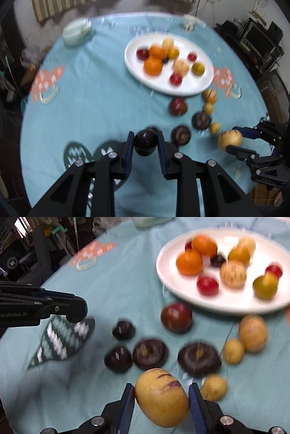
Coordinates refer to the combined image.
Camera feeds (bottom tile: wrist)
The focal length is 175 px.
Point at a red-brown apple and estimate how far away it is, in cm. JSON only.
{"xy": [176, 317], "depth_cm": 21.0}
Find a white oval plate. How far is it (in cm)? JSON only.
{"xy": [289, 295], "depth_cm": 19.1}
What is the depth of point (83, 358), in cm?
23.9
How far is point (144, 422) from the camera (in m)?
0.176
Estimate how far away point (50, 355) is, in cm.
25.7
